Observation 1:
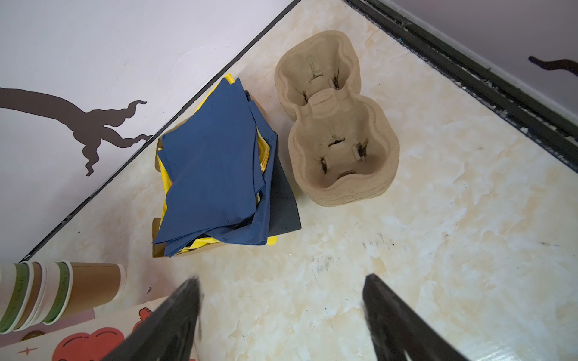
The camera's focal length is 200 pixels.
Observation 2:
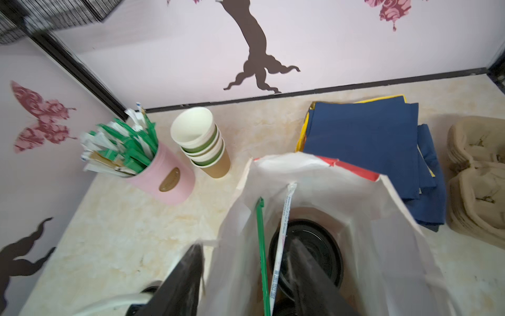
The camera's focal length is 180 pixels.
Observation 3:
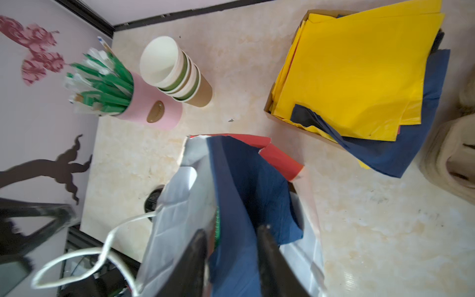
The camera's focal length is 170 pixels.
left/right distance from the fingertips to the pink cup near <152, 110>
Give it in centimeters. left 18.2
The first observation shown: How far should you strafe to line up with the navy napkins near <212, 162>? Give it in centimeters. left 10.6
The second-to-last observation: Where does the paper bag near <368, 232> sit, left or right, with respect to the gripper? right
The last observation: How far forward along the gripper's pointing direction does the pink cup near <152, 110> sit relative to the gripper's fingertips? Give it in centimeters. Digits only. 32.4
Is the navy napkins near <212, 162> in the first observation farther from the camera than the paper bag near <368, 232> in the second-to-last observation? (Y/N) Y
